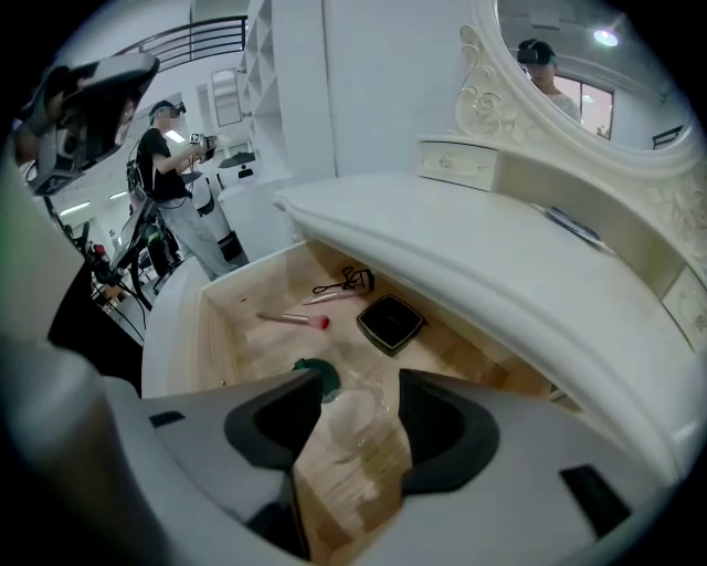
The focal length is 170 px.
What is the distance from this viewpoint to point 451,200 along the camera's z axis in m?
0.18

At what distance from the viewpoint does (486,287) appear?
2.80 inches

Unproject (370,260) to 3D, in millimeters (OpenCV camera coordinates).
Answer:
(11, -18, 117)

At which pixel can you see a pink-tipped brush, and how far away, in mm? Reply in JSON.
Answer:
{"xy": [293, 320], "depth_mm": 220}

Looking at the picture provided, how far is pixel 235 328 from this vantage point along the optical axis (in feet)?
0.70

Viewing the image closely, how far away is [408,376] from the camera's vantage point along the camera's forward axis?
0.09 m

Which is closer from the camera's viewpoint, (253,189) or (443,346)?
(443,346)

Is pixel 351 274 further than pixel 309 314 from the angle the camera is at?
Yes

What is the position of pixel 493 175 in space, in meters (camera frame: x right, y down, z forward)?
(0.245, -0.196, 0.213)

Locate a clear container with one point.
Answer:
[357, 426]

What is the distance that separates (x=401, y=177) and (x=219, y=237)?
193.4 cm

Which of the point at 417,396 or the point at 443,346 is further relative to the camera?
the point at 443,346

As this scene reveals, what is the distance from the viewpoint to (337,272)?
0.932 ft

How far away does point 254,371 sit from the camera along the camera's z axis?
0.558ft

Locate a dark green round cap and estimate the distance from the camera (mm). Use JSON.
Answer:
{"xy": [330, 377], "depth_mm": 164}

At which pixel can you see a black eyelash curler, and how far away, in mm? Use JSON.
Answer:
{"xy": [349, 276], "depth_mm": 277}

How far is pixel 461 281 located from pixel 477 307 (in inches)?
0.61

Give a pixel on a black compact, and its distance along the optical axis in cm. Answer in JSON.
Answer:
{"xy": [390, 322], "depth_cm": 19.6}

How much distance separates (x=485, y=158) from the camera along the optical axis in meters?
0.20

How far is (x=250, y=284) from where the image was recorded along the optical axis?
0.21 meters

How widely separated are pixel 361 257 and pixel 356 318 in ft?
0.34

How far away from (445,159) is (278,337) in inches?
16.44
